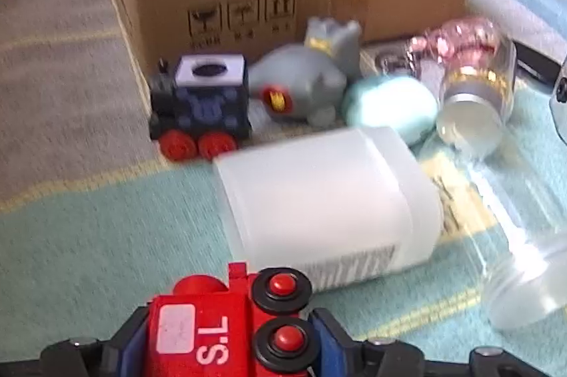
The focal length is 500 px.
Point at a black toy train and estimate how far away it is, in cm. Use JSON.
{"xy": [200, 97], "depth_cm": 23.5}
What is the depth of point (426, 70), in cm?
32.4
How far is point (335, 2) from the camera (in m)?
0.301
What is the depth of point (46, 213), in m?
0.242
